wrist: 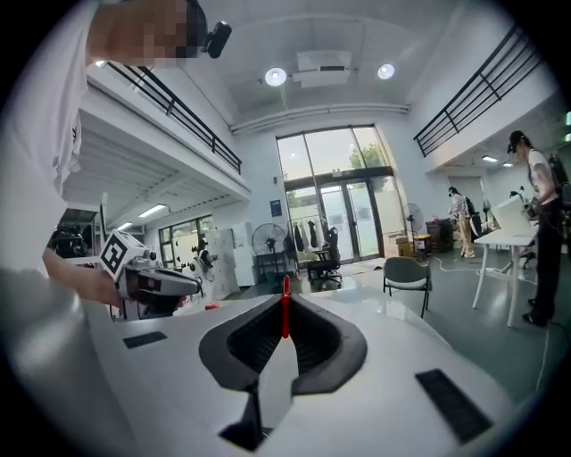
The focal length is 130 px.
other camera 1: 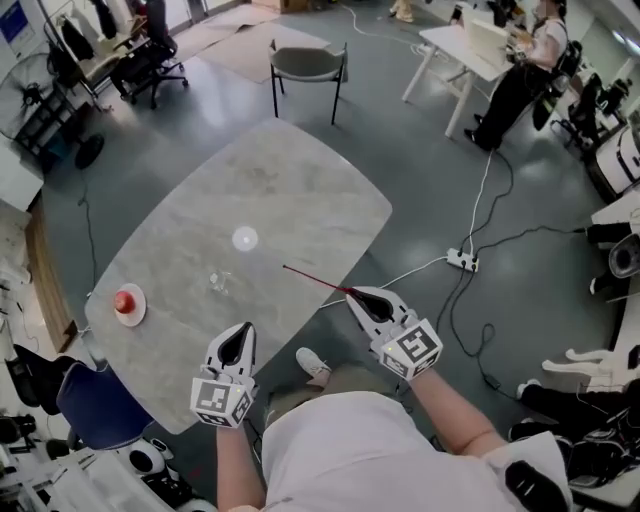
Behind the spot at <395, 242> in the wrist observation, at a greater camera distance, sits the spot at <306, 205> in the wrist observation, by 3.3ft.
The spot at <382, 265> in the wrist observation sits 9.0ft from the camera.
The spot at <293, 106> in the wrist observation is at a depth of 10.9ft.
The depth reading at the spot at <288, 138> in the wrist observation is 12.7ft.
